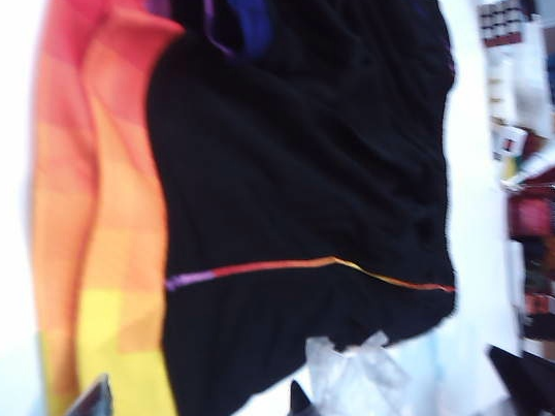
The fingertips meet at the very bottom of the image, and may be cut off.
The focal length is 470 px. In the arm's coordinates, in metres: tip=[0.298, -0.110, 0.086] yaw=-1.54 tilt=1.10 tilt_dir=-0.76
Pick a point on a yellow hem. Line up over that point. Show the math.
Yellow hem: at (113, 354)
Going straight down, the gripper lands at: (18, 362)
Gap right in the picture ≈ 0.027 m
Gap up in the picture ≈ 0.000 m
Picture right, in the arm's axes = (cos(yaw), sin(yaw)) = (cos(-1.54), sin(-1.54)) = (0.031, -1.000)
Picture up, in the arm's axes = (-sin(yaw), cos(yaw)) = (1.000, 0.031)
Move = gap right · picture right + gap up · picture up = 0.027 · (0.031, -1.000) + 0.000 · (1.000, 0.031) = (0.001, -0.027) m
Target = tip + move = (0.298, -0.110) + (0.001, -0.027) = (0.299, -0.137) m
Distance to move = √(0.001² + (-0.027)²) = 0.027 m
Already lined up (within 0.02 m)? 0.027 ≥ 0.02, so no
